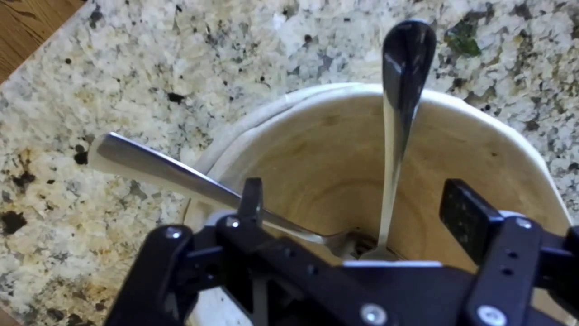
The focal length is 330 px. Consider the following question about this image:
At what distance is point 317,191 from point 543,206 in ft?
0.400

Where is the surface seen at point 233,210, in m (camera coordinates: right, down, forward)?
(-0.032, 0.026, 0.184)

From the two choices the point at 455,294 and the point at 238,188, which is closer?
the point at 455,294

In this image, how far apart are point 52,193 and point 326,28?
22.7 centimetres

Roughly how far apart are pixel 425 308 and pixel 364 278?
16 mm

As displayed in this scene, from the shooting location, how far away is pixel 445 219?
155 millimetres

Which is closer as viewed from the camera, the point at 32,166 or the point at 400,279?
the point at 400,279

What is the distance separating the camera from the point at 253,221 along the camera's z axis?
0.123m

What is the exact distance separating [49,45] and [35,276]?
0.575ft

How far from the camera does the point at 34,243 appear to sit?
0.826 ft

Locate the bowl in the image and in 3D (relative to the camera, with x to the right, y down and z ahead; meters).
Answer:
(325,149), at (0.021, -0.009, 0.208)

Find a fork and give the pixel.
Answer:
(396,145)

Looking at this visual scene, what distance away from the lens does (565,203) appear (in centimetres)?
24.8

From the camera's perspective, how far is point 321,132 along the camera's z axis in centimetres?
18.3

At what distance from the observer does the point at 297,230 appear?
19.1 cm

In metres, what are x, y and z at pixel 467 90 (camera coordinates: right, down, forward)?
(0.120, -0.049, 0.225)

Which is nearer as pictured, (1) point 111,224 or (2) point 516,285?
(2) point 516,285

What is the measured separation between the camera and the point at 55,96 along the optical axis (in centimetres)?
22.4

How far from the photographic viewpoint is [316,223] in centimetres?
23.1
